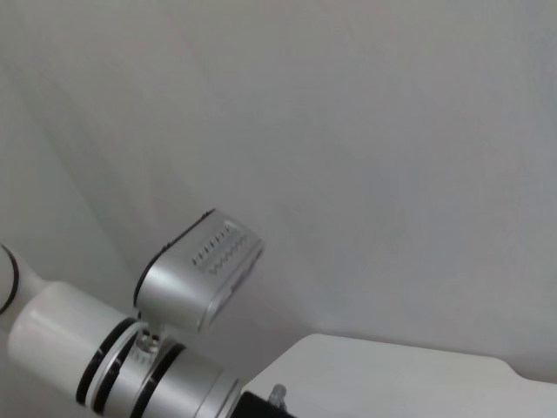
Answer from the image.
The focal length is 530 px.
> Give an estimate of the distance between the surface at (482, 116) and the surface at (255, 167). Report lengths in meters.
Roughly 0.300 m in a straight line.
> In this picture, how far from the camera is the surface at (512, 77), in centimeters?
Maybe 37.9 cm.
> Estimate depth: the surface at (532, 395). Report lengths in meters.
The surface at (532, 395) sits about 0.483 m away.
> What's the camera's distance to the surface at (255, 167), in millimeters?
Depth: 644 mm.
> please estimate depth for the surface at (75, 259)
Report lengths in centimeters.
115.9 cm from the camera.
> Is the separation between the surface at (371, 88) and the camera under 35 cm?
nope
